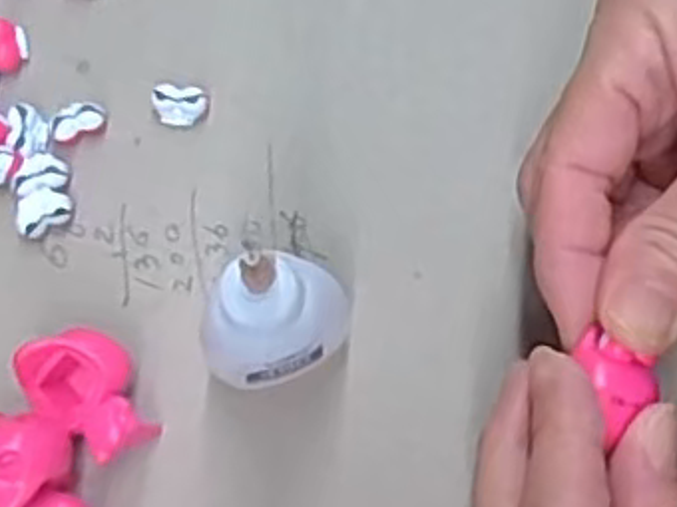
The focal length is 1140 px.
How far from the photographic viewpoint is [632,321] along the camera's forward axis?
0.228 meters

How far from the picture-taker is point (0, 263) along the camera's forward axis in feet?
0.974

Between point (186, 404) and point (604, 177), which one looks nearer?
point (604, 177)

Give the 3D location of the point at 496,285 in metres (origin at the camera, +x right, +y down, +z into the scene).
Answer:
(0.041, 0.008, 0.294)

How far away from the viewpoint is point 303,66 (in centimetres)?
30.8

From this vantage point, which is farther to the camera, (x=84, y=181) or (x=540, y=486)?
(x=84, y=181)

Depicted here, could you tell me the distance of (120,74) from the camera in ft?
1.011

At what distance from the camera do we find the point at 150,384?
0.954ft

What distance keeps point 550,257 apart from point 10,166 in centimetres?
14.1

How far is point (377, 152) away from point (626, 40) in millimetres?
82

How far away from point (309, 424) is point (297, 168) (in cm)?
6.7

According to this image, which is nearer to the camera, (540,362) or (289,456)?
(540,362)

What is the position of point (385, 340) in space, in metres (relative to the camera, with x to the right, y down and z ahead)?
(0.012, 0.022, 0.292)

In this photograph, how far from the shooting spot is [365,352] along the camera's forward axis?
0.292 m

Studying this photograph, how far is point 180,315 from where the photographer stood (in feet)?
0.967

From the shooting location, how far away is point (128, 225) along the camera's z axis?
0.981 feet

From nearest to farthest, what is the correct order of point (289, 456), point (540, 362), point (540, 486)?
1. point (540, 486)
2. point (540, 362)
3. point (289, 456)

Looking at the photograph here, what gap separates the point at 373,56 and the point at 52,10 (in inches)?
3.48

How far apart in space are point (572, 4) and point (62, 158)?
0.143 metres

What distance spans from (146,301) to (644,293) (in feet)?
0.422

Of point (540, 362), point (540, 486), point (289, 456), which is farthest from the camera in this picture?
point (289, 456)

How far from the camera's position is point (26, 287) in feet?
0.968

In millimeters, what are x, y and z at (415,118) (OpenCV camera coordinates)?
(20, -36, 303)
